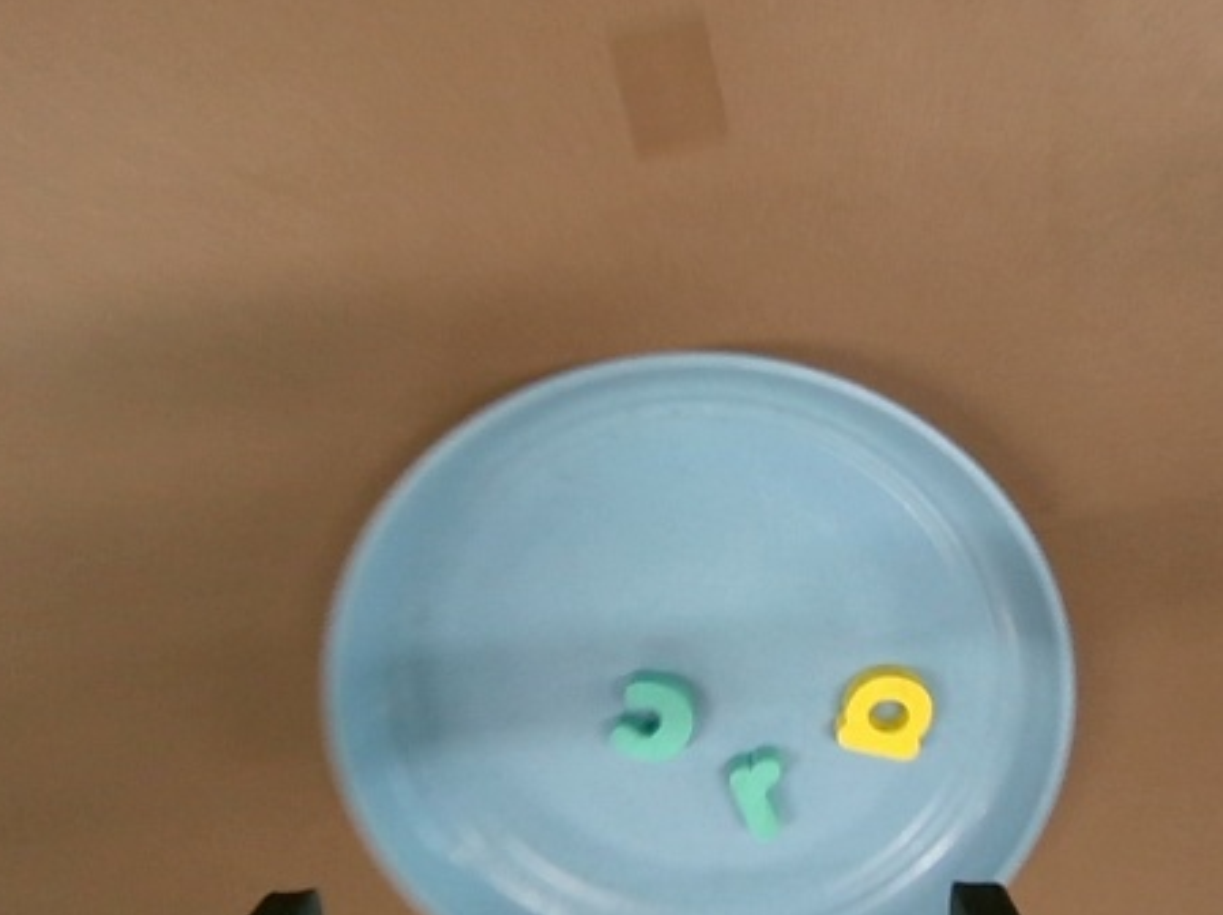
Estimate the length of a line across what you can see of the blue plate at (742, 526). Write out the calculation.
True span ≈ 19.7 cm
Opposite edges: (325, 688), (1071, 688)
Apparent span = 1071 − 325 = 746 px
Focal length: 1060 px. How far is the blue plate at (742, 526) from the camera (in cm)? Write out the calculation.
Distance from the camera = focal length × true span ÷ apparent span = 1060 × 19.7 ÷ 746 = 28.0 cm
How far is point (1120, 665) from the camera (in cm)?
30.1
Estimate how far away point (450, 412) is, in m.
0.280
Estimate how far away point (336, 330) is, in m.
0.274
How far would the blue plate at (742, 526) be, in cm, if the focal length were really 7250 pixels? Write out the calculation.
Distance from the camera = focal length × true span ÷ apparent span = 7250 × 19.7 ÷ 746 = 191.5 cm
